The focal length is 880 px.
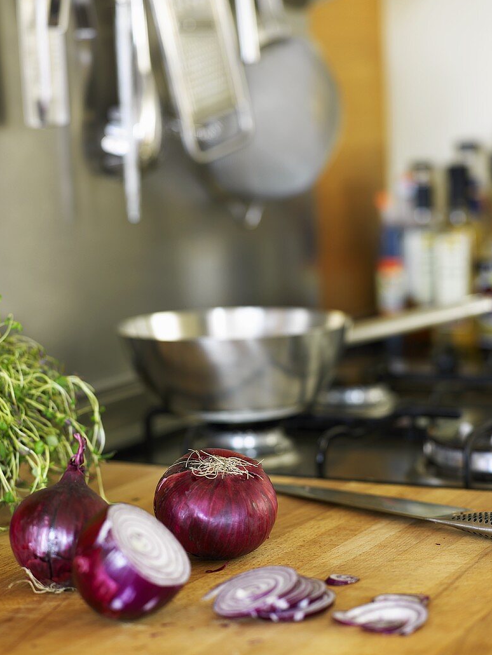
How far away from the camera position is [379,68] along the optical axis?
174 cm

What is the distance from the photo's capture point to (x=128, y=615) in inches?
18.6

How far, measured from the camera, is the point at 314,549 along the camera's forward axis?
597 mm

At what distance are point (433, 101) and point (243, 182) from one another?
662mm

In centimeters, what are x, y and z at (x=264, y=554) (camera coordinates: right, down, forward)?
(1, 15, 59)

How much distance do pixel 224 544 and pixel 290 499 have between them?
6.3 inches

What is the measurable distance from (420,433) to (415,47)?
1002mm

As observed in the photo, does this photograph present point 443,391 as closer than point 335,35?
Yes

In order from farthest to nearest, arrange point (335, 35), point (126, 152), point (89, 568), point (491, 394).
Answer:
point (335, 35) > point (491, 394) > point (126, 152) > point (89, 568)

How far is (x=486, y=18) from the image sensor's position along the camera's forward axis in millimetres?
1644

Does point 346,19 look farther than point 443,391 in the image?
Yes

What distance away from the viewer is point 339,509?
0.68 meters

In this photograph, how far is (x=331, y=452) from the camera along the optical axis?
3.24ft

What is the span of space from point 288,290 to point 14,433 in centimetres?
83

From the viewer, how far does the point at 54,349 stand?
1.02m

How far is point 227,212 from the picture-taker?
51.3 inches

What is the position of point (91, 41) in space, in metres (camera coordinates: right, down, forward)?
(-0.18, -0.34, 1.05)

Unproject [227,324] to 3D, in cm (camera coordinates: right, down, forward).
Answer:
(-2, 0, 111)

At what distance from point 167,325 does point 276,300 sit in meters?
0.38

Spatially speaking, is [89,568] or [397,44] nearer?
[89,568]

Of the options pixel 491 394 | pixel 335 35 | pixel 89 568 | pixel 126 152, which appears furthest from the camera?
pixel 335 35

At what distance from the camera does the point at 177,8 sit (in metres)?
1.08

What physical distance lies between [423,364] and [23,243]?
29.0 inches
